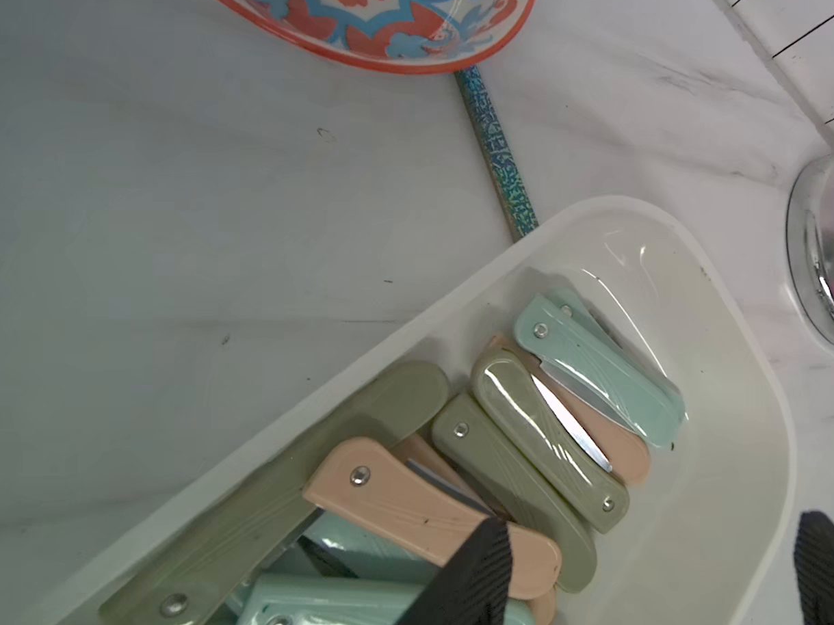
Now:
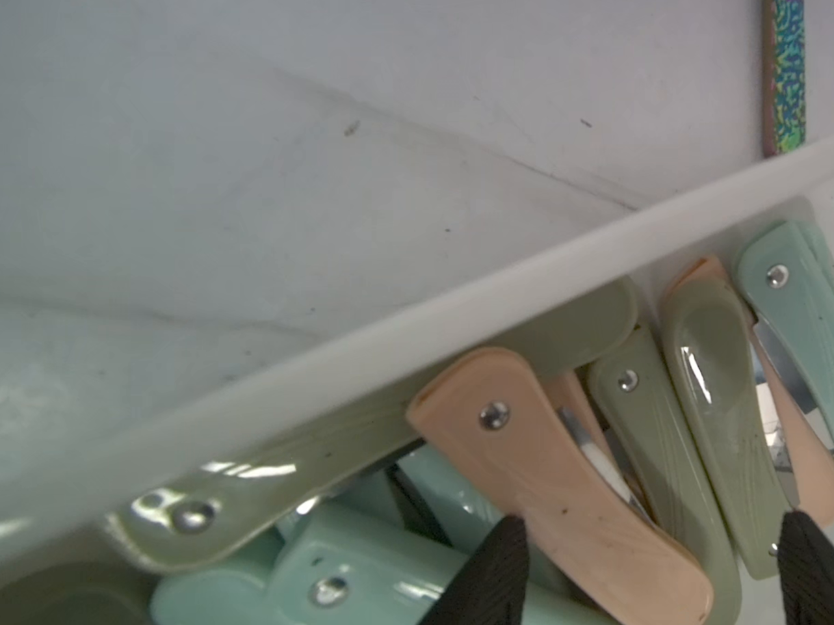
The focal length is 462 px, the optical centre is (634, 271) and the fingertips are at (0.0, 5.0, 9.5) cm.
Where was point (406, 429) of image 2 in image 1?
[306, 505]
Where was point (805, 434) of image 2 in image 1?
[607, 425]
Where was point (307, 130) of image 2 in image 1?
[197, 350]
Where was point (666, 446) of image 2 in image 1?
[504, 466]
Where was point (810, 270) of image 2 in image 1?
[558, 318]
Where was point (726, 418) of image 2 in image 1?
[541, 433]
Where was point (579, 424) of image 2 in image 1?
[429, 468]
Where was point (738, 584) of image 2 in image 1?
[591, 544]
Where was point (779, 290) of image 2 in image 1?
[545, 338]
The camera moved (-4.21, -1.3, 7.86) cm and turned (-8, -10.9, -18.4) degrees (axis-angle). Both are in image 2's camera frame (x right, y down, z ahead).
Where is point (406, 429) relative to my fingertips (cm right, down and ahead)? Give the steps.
Match in image 1: (306, 505)
Lens distortion: small, but non-square pixels can throw off triangulation
Estimated depth ~ 9.6 cm
Right of the camera ~ -4.8 cm
Down from the camera ~ 3.1 cm
From the fingertips = (right, down, depth) - fingertips = (-4.8, 3.1, 9.6) - (0.0, 5.0, 9.5) = (-4.8, -1.9, 0.1) cm
Between the fingers? maybe
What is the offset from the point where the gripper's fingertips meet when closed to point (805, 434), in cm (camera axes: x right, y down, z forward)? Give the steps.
Match in image 1: (607, 425)
Lens distortion: small
Corrected for the turn = (607, 425) rotated by (8, 10.9, 18.4) degrees = (658, 355)
Shift in x = 658 - 805 = -147 px
Pixels from centre = 658 - 634 = 24 px
Depth = (focal length * move right - pixels from centre * move ahead) / shift = (462 * (-4.21) - 24 * 7.86) / (-147) = (-1945.02 - 188.64) / (-147) = -2133.66 / (-147) = 14.5 cm
Right of the camera ~ 5.4 cm
Down from the camera ~ 4.8 cm
From the fingertips = (right, down, depth) - fingertips = (5.4, 4.8, 14.5) - (0.0, 5.0, 9.5) = (5.4, -0.2, 5.0) cm
Between the fingers? no
